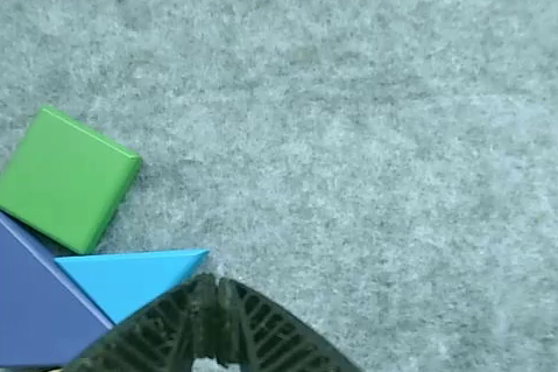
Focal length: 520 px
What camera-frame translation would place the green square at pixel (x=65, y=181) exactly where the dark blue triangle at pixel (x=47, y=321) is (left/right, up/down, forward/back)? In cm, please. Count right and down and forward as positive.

(-0.3, 4.1, -0.5)

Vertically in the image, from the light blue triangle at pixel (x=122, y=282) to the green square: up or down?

up

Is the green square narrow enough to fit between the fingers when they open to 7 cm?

yes

